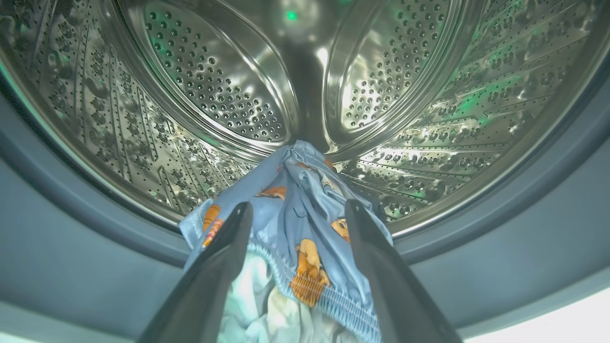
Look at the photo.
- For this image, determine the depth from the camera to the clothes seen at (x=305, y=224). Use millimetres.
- It's roughly 164 mm from the lens.
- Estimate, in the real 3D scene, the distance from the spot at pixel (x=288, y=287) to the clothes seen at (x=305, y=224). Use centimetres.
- They're about 4.6 cm apart.
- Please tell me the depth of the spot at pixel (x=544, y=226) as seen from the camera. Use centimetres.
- About 12.5 cm from the camera.
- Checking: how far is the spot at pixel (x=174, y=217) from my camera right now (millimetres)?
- It's about 179 mm away.
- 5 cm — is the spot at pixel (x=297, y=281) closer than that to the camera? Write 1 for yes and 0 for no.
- 0
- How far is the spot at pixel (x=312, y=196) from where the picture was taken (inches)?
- Somewhere near 7.5 in.
